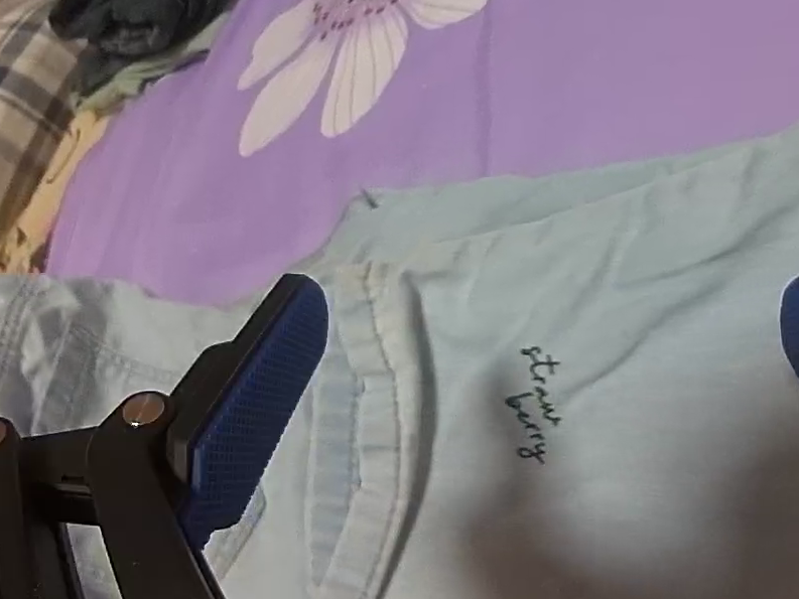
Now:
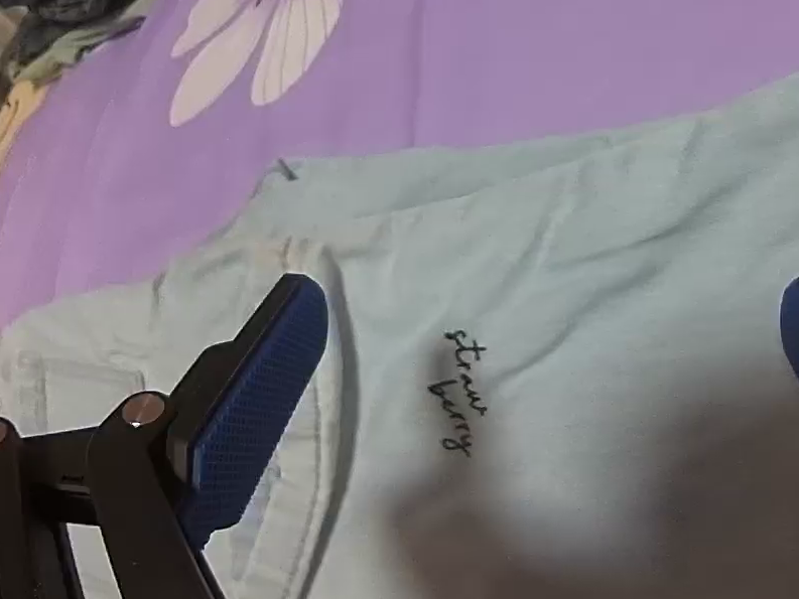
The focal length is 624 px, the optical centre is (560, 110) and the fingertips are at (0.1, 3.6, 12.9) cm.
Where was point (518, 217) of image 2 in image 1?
[590, 240]
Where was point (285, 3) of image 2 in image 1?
[351, 37]
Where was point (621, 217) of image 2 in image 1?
[685, 238]
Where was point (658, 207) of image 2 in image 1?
[720, 228]
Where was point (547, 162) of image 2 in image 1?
[617, 187]
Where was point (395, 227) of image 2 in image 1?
[473, 250]
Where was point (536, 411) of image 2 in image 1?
[607, 420]
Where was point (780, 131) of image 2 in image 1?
out of view
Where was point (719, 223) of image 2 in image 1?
[778, 242]
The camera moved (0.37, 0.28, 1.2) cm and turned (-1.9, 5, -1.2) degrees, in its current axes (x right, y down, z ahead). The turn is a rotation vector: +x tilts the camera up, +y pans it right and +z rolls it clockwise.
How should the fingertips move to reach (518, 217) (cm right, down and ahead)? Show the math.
Same point in image 1: (590, 240)
Lens distortion: too large to triangulate
Depth ≈ 16.2 cm
Right of the camera = (x − centre x) × depth ÷ focal length = (518 − 560) × 16.2 ÷ 624 = -1.1 cm
Down from the camera = (y − centre y) × depth ÷ focal length = (217 − 110) × 16.2 ÷ 624 = 2.8 cm
Offset = (right, down, depth) − fingertips = (-1.1, 2.8, 16.2) − (0.1, 3.6, 12.9) = (-1.2, -0.8, 3.3) cm
Would the fingertips close on that exact spot? no
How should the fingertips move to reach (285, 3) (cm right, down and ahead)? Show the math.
Same point in image 1: (351, 37)
Lens distortion: too large to triangulate
Depth ≈ 31.8 cm
Right of the camera ≈ -15.2 cm
Down from the camera ≈ -6.0 cm
Offset = (right, down, depth) − fingertips = (-15.2, -6.0, 31.8) − (0.1, 3.6, 12.9) = (-15.3, -9.6, 18.9) cm
Would the fingertips close on that exact spot? no
